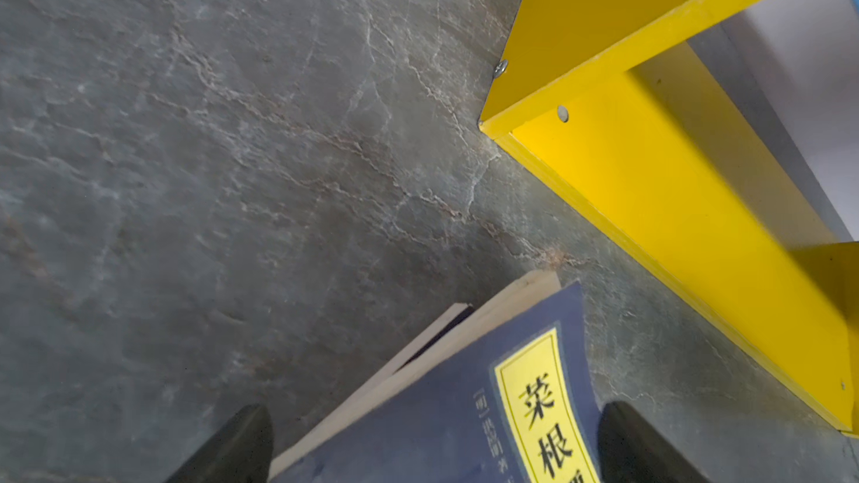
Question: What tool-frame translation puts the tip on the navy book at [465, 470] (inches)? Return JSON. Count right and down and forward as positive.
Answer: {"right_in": 0.6, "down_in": 2.0, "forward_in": 0.9}

